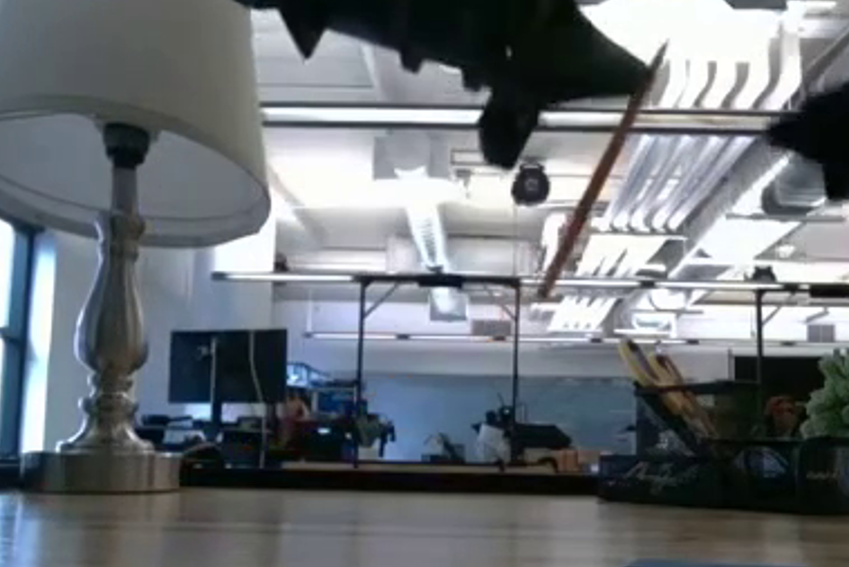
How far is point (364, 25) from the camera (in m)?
0.43
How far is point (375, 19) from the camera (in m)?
0.42
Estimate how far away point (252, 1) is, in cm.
45.0
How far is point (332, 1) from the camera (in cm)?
42.5
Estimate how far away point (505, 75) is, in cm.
43.4
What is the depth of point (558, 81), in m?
0.43
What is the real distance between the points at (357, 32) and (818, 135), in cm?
26.8
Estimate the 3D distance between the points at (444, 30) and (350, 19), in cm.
6.1
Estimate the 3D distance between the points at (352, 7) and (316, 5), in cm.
2.5
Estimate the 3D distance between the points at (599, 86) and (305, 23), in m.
0.18
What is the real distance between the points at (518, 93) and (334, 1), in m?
0.12
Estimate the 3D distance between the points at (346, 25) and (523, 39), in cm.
11.8
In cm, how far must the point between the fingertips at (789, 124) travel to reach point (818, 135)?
2.7
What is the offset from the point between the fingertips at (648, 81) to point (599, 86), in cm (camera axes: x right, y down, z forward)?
-2.9, 0.4, -0.3
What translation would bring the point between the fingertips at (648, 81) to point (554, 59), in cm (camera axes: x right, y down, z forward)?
-5.6, -0.4, -1.9
